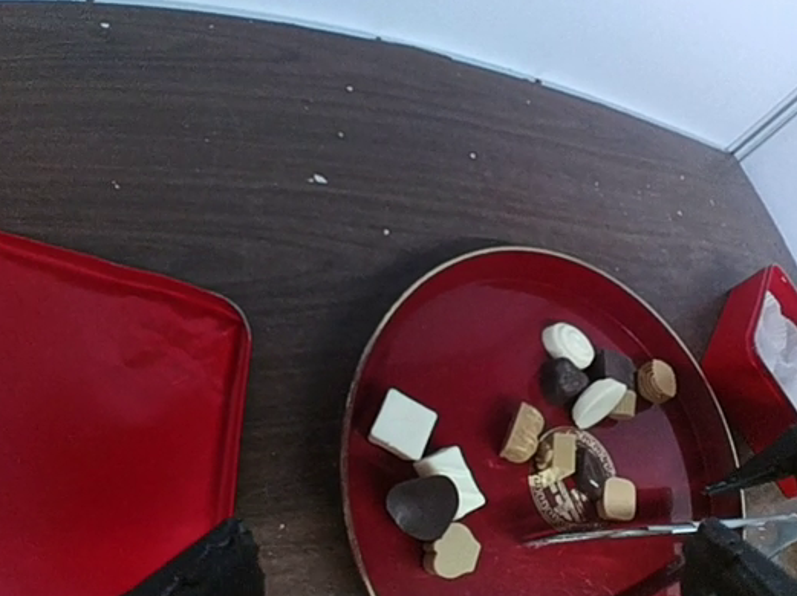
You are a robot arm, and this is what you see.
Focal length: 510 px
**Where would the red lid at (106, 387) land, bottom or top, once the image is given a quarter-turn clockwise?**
top

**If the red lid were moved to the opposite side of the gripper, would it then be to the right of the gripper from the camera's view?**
yes

